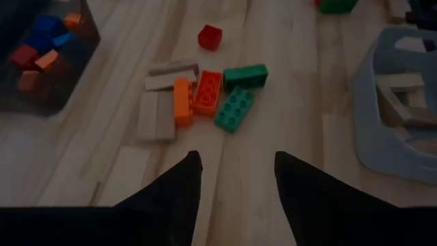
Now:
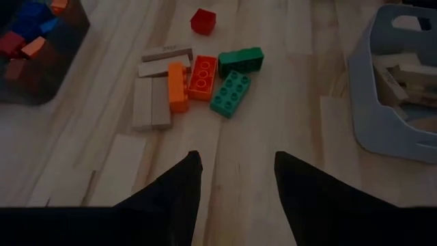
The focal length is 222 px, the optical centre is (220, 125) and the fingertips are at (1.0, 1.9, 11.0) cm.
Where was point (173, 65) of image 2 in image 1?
[179, 80]
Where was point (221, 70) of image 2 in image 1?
[226, 85]
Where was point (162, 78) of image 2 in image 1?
[168, 92]
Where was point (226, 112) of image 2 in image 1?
[230, 127]
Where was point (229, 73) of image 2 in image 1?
[234, 89]
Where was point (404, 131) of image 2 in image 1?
[405, 152]
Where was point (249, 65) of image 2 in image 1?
[253, 81]
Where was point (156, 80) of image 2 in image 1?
[162, 94]
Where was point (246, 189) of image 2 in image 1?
[247, 205]
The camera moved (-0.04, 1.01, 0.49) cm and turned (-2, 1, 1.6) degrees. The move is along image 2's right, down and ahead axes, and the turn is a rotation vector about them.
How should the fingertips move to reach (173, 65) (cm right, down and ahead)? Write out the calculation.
In image 1: (179, 80)
Lens distortion: small
With the camera's turn undone = (179, 80) rotated by (2, -1, -1.6) degrees = (173, 73)
Shift in y = 73 - 65 = 8 px, too small to triangulate
Estimated depth ≈ 30.5 cm
Right of the camera = (x - centre x) * depth / focal length = (173 - 220) * 30.5 / 222 = -6.5 cm
Down from the camera = (y - centre y) * depth / focal length = (65 - 125) * 30.5 / 222 = -8.2 cm
From the fingertips = (right, down, depth) - fingertips = (-6.5, -8.2, 30.5) - (1.0, 1.9, 11.0) = (-7.5, -10.1, 19.5) cm
Between the fingers? no
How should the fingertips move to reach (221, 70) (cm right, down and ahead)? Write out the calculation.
In image 1: (226, 85)
Lens distortion: small
With the camera's turn undone = (226, 85) rotated by (2, -1, -1.6) degrees = (221, 77)
Shift in y = 77 - 70 = 7 px, too small to triangulate
Estimated depth ≈ 31.9 cm
Right of the camera = (x - centre x) * depth / focal length = (221 - 220) * 31.9 / 222 = 0.1 cm
Down from the camera = (y - centre y) * depth / focal length = (70 - 125) * 31.9 / 222 = -7.9 cm
From the fingertips = (right, down, depth) - fingertips = (0.1, -7.9, 31.9) - (1.0, 1.9, 11.0) = (-0.9, -9.8, 20.9) cm
Between the fingers? no
